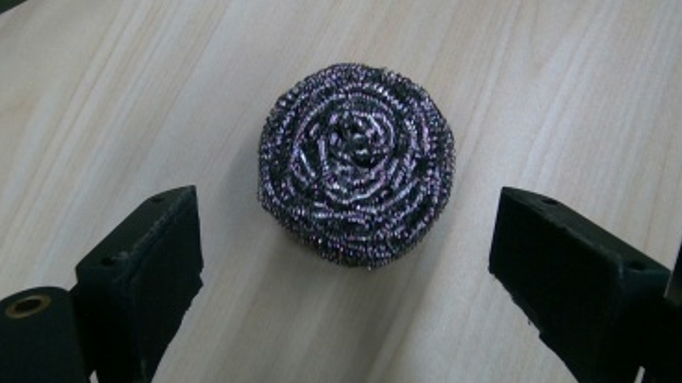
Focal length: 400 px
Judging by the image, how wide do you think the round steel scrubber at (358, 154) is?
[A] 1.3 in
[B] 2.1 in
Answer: B
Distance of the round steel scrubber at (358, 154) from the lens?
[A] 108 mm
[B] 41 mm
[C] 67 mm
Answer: A
